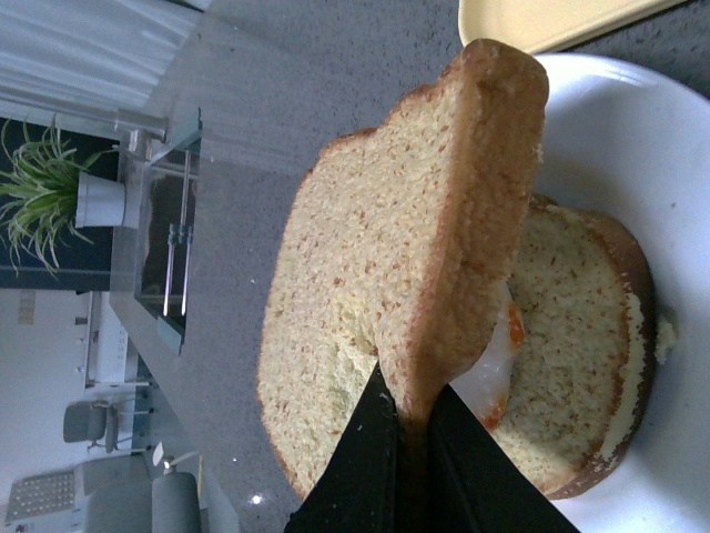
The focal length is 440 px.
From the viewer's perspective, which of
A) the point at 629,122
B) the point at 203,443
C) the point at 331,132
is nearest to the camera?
the point at 629,122

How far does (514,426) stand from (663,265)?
2.68 inches

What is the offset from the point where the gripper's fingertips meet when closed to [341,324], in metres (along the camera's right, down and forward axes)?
(-0.012, -0.008, 0.022)

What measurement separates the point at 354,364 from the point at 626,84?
0.117m

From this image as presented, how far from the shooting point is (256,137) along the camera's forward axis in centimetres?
50.3

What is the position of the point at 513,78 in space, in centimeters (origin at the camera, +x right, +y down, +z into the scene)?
(2.9, -3.5, 8.0)

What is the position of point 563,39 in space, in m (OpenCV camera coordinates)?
(0.080, -0.090, 0.169)

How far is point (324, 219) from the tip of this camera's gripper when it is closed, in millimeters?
69

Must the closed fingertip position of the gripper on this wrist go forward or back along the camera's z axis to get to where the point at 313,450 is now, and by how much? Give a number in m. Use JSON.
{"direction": "forward", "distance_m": 0.027}

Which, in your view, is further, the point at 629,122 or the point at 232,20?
the point at 232,20

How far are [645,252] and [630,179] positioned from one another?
0.079 ft

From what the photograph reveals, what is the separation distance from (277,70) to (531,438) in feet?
1.441

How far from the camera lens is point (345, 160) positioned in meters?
0.148

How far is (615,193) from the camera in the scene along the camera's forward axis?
147 millimetres

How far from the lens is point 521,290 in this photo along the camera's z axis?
5.52 inches

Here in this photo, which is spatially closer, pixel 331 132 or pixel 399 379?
pixel 399 379

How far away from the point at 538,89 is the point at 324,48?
335mm

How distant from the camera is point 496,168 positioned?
79mm

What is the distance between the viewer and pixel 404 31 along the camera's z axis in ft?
0.892

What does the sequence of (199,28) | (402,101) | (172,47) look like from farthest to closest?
1. (172,47)
2. (199,28)
3. (402,101)

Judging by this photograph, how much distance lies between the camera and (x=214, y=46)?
69.6 centimetres

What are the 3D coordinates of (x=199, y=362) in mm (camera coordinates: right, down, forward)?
(-230, 133, 648)

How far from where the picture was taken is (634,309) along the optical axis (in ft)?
0.428

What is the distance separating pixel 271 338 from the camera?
17.9 cm

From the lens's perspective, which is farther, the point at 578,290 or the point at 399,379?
the point at 578,290

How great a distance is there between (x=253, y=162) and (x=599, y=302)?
44.0 centimetres

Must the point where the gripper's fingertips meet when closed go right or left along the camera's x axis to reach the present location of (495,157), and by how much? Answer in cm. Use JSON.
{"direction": "right", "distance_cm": 1.7}
